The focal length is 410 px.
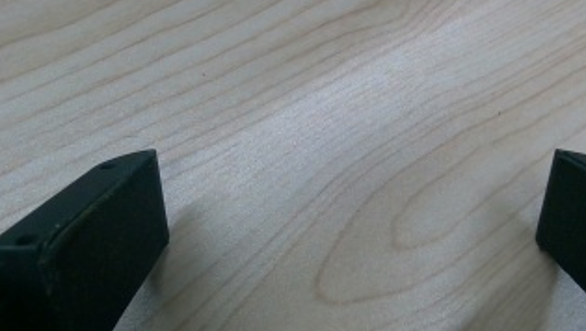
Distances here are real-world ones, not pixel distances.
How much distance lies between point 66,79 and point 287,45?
0.056 m

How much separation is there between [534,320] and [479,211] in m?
0.024

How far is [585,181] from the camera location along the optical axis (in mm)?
65

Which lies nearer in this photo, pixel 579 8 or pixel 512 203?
pixel 512 203

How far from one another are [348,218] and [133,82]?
63 millimetres

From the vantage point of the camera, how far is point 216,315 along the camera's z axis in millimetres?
79

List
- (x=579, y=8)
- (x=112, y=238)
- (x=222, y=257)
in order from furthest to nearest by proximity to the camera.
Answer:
(x=579, y=8) > (x=222, y=257) > (x=112, y=238)

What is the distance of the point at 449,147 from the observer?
0.299 ft

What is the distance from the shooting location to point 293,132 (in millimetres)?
95

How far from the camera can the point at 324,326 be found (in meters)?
0.077

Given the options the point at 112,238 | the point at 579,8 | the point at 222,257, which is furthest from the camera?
the point at 579,8

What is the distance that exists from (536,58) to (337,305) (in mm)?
81

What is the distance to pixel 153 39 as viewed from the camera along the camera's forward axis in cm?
10.8

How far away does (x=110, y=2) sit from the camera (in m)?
0.114

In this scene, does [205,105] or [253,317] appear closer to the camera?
[253,317]

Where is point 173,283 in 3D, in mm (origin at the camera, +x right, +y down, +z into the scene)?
(-24, 24, 82)

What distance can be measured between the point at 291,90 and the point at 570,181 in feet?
0.205

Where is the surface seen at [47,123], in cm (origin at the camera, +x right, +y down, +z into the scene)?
(-5.8, -1.0, 9.9)

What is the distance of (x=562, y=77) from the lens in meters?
0.098

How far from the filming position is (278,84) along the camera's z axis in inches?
3.96

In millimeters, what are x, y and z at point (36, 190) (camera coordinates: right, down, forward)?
(-56, 5, 92)

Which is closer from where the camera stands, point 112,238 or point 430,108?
point 112,238
